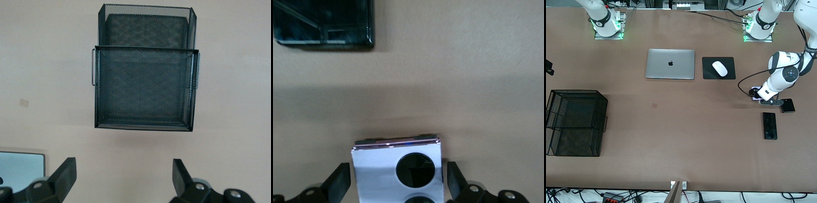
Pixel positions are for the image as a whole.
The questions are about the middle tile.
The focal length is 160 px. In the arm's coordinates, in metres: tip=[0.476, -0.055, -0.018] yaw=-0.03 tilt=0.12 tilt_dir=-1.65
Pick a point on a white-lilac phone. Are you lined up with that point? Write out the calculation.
White-lilac phone: at (379, 168)
Spot straight below the gripper: (399, 165)
Offset right in the picture ≈ -0.014 m
Offset up in the picture ≈ 0.015 m
Picture right, in the arm's axes = (cos(yaw), sin(yaw)) = (cos(-0.03), sin(-0.03)) = (1.000, -0.030)
Picture up, in the arm's axes = (-sin(yaw), cos(yaw)) = (0.030, 1.000)
Move = offset right × picture right + offset up × picture up = -0.014 × (1.000, -0.030) + 0.015 × (0.030, 1.000) = (-0.014, 0.015) m
New position = tip + move = (0.476, -0.055) + (-0.014, 0.015) = (0.462, -0.040) m
Distance to move = √((-0.014)² + 0.015²) = 0.021 m
Lined up (within 0.02 m)? 0.021 ≥ 0.02, so no
